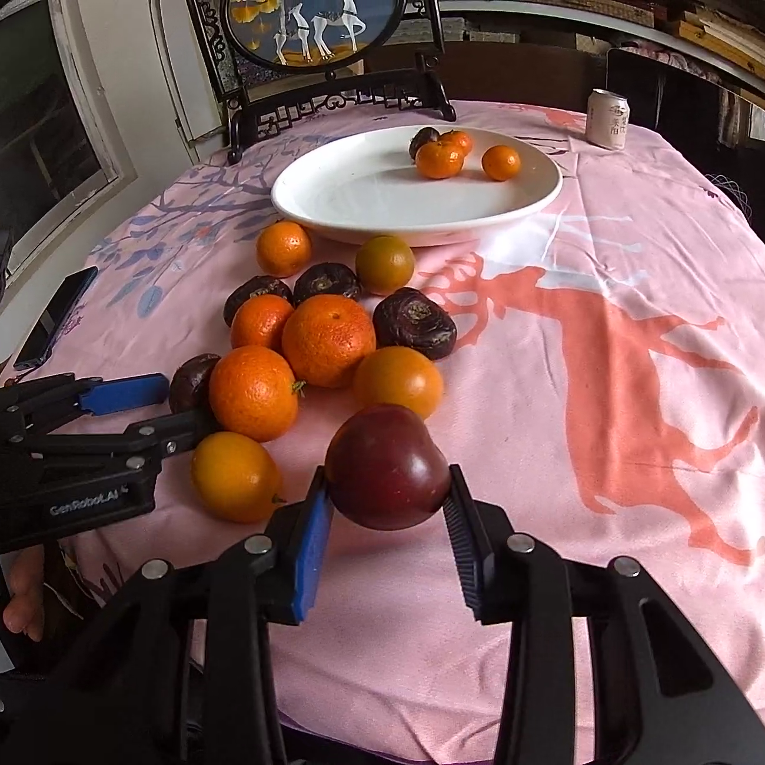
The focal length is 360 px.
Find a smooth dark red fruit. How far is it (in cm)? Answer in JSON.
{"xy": [384, 466], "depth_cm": 9.8}
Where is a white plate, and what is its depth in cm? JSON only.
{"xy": [352, 189], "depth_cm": 31.1}
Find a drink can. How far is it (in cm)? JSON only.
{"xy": [606, 117], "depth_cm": 33.9}
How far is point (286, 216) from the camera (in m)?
0.240
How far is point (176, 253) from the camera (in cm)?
30.9
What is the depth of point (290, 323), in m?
0.166
